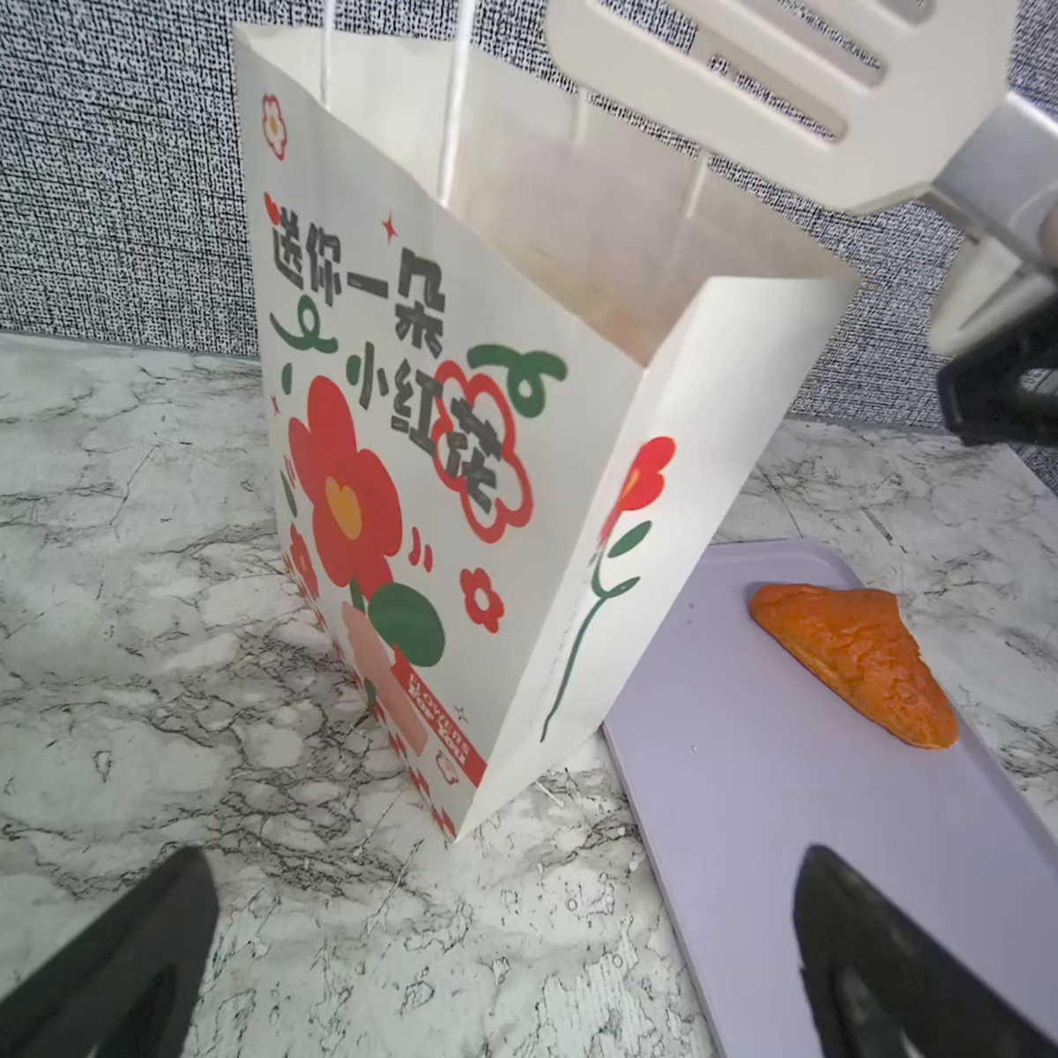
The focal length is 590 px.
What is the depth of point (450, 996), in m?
0.27
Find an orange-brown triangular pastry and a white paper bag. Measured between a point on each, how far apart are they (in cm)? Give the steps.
Orange-brown triangular pastry: at (845, 637), depth ≈ 40.3 cm
White paper bag: at (540, 358), depth ≈ 14.7 cm
Gap across the image ≈ 24.8 cm
Depth gap = 40.3 - 14.7 = 25.6 cm
Straight-line distance = √(gap across the image² + depth gap²) = √(24.8² + 25.6²) = 35.6 cm
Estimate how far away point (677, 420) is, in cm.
16.9
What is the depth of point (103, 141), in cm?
43.2
